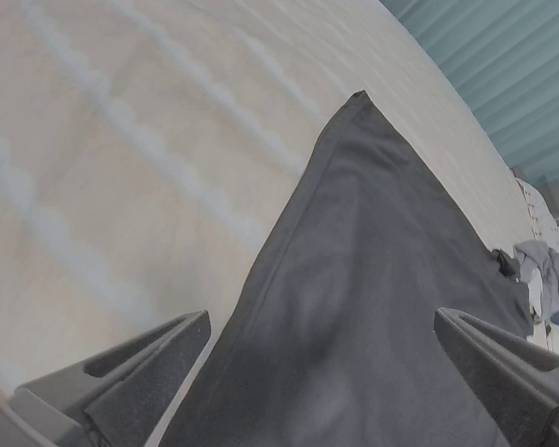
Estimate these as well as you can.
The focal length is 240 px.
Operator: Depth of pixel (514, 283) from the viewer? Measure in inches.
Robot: about 13.8 in
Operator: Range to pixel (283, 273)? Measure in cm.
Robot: about 15.7 cm
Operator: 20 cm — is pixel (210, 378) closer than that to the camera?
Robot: yes
